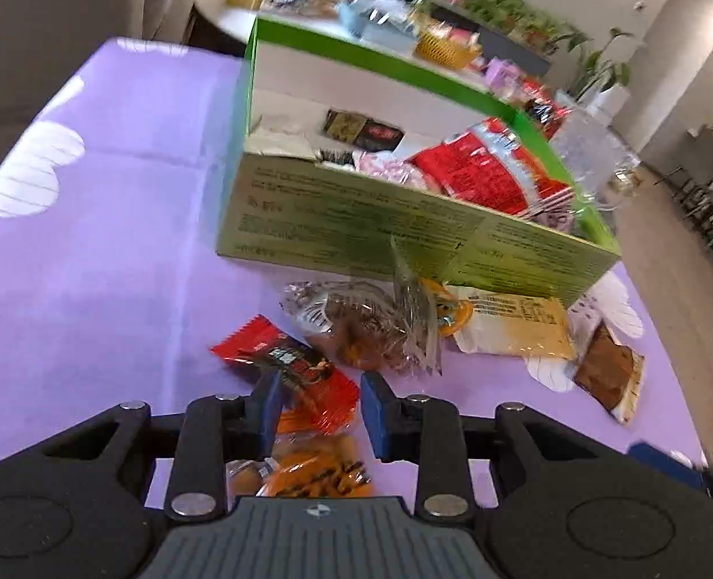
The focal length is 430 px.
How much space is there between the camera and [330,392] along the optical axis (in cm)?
18.1

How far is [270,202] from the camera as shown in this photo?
0.197 m

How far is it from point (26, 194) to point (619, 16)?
12.014ft

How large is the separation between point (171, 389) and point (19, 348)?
72 mm

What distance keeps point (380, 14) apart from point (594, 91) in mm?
2629

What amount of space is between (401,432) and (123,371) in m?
0.124

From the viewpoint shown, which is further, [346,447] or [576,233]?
[576,233]

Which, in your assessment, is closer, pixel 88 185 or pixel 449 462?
pixel 449 462

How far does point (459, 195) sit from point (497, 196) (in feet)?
0.087

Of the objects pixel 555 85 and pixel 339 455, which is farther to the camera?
pixel 555 85

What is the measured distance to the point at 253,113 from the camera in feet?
1.057

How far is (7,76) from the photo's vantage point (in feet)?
1.505

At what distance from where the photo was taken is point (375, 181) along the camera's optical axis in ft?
0.644

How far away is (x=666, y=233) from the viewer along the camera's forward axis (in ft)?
8.965

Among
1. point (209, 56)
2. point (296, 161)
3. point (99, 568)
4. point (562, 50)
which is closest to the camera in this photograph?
point (99, 568)

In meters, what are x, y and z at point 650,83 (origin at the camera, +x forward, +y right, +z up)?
(2.970, 2.786, 1.866)

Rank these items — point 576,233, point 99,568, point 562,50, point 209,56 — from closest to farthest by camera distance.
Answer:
point 99,568, point 576,233, point 209,56, point 562,50

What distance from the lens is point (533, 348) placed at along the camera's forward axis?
26.9cm

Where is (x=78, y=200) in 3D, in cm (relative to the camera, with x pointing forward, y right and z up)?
(19.9, -15.3, 4.9)

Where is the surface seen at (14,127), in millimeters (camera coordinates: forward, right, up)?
(594, -655, 315)

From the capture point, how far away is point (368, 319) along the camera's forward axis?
196mm

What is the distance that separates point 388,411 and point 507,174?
0.738ft

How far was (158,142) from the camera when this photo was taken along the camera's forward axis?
0.255 m
